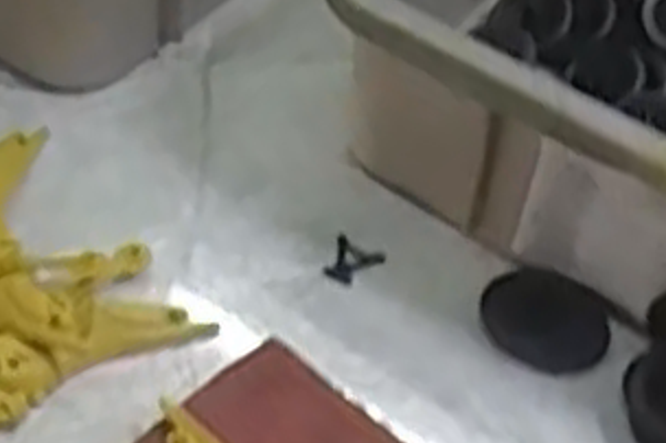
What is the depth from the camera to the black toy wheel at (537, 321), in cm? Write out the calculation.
Opposite edges: (479, 319), (610, 319)
Real size parallel to the image plane ≈ 4.8 cm
Size in the image = 610 − 479 = 131 px
Focal length ≈ 1430 px
Distance from the camera = focal length × real size ÷ size in the image = 1430 × 4.8 ÷ 131 = 52.4 cm
